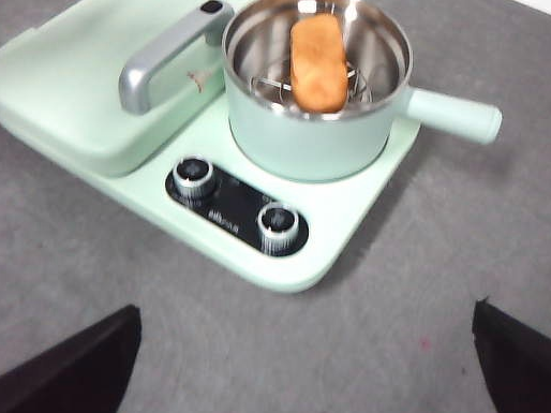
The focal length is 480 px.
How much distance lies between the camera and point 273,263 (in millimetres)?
382

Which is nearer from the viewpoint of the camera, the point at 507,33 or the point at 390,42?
the point at 390,42

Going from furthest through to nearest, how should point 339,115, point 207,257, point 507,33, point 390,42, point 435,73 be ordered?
point 507,33 > point 435,73 > point 207,257 > point 390,42 > point 339,115

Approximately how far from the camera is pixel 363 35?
1.413 feet

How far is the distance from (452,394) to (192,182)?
271 millimetres

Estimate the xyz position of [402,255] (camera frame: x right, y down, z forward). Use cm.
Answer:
(12.0, 4.7, 45.1)

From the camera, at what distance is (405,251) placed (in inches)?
17.88

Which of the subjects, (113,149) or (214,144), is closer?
(113,149)

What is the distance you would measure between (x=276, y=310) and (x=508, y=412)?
1.067 feet

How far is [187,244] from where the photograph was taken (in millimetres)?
414

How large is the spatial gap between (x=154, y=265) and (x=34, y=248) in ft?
0.353

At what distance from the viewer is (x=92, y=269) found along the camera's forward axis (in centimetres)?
43.7

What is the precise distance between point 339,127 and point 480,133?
12.4cm

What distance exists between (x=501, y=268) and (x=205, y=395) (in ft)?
0.946

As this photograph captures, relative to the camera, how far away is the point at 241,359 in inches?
15.60

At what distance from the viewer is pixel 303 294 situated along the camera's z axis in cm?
42.8

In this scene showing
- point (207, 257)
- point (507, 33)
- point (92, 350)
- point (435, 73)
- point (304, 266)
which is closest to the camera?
point (92, 350)

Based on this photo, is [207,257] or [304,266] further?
[207,257]

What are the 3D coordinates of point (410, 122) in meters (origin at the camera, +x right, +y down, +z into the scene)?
(0.132, -0.082, 0.467)

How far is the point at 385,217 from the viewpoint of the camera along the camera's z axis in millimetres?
474

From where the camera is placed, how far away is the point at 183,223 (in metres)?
0.400

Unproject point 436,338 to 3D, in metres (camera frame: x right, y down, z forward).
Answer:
(0.139, 0.114, 0.409)

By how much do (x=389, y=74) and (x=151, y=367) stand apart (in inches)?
12.29
